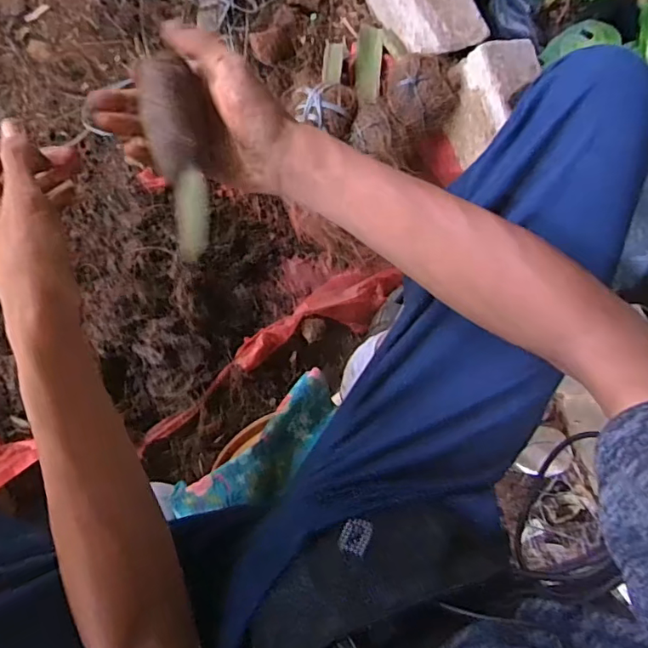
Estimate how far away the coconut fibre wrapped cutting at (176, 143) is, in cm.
38.6
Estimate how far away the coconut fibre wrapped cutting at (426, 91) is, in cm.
74.3
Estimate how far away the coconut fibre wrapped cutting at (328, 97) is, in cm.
76.6
